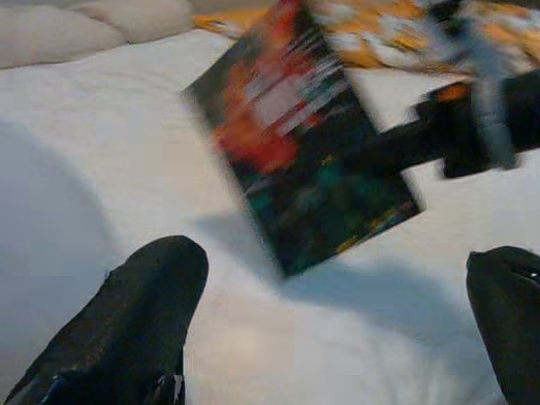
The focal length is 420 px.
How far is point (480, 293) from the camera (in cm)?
9.5
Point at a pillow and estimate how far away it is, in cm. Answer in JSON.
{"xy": [3, 37], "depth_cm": 94.0}
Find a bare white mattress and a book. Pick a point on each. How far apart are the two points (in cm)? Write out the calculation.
Bare white mattress: pixel (350, 366), depth: about 35.4 cm
Book: pixel (284, 113), depth: about 34.1 cm
Gap across the image: about 21.5 cm
Depth gap = 35.4 - 34.1 = 1.3 cm
Total distance = sqrt(gap across the image^2 + depth gap^2) = sqrt(21.5^2 + 1.3^2) = 21.5 cm
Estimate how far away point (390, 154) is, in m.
0.297
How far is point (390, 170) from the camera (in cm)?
30.6
